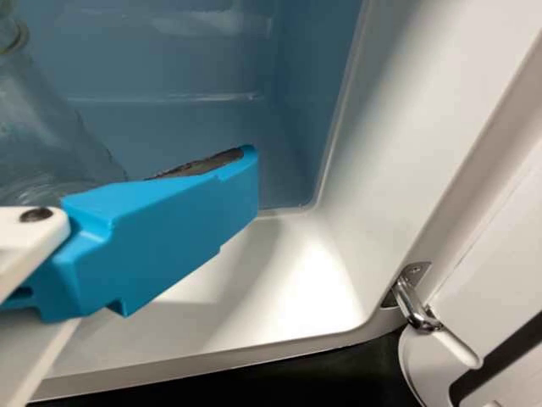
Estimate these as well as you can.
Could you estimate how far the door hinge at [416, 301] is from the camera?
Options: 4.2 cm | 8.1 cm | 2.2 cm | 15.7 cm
15.7 cm
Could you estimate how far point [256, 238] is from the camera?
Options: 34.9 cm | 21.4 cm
21.4 cm
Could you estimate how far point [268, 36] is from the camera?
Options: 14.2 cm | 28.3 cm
28.3 cm
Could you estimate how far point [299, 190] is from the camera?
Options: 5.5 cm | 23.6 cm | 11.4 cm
23.6 cm
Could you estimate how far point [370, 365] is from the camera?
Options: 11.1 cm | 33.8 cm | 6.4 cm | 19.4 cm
19.4 cm
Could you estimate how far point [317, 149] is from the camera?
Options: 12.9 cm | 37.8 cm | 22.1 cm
22.1 cm
